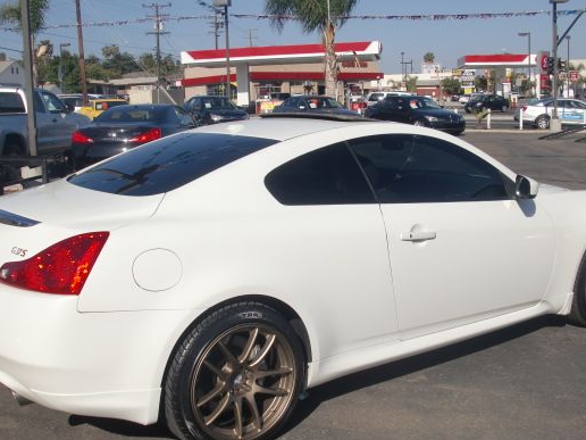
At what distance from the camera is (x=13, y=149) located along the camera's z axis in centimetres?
1390

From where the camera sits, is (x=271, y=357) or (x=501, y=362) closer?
(x=271, y=357)

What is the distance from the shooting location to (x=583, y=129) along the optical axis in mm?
26131

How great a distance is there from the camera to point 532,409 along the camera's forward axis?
13.4 ft

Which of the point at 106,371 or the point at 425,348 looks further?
the point at 425,348

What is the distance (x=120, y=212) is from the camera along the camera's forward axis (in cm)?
352

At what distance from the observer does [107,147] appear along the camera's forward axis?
12.9m

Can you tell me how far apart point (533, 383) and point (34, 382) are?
2833mm

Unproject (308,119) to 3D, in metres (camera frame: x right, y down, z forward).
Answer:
(0.10, -0.63, 4.72)

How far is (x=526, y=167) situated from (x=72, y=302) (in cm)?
1529

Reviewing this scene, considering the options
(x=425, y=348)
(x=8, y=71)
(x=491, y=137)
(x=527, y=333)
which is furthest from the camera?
(x=8, y=71)

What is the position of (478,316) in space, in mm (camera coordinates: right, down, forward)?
(1125, 585, 4541)

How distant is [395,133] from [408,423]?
1.67m

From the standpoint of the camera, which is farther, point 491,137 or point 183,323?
point 491,137

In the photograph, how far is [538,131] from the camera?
32.4 metres

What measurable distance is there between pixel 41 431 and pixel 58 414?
196 millimetres

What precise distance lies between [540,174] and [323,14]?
976 inches

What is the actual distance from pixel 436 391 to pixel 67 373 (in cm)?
215

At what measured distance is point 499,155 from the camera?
20.7 meters

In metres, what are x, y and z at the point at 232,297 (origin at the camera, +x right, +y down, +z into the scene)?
(-0.28, 0.35, 3.43)

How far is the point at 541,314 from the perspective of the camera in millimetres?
4974

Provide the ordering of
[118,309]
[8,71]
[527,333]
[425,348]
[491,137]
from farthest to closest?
[8,71] → [491,137] → [527,333] → [425,348] → [118,309]

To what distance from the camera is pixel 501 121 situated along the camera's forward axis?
43756 millimetres
